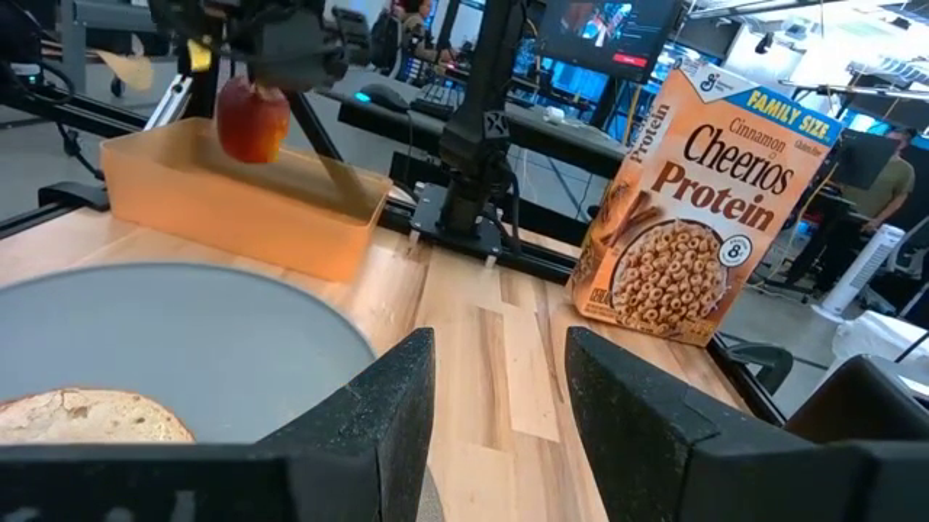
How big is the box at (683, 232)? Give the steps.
Real span ≈ 29.5 cm
Edges: (633, 327), (762, 88)
Span in the image = √((762 - 633)² + (327 - 88)²) = 272 px
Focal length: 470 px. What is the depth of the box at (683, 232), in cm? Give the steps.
Distance from the camera = focal length × real span / span in the image = 470 × 29.5 / 272 = 51.0 cm
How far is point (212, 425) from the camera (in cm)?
27.9
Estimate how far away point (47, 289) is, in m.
0.317
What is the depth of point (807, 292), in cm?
408.8
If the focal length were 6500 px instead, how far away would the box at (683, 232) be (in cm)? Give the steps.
Distance from the camera = focal length × real span / span in the image = 6500 × 29.5 / 272 = 705.0 cm
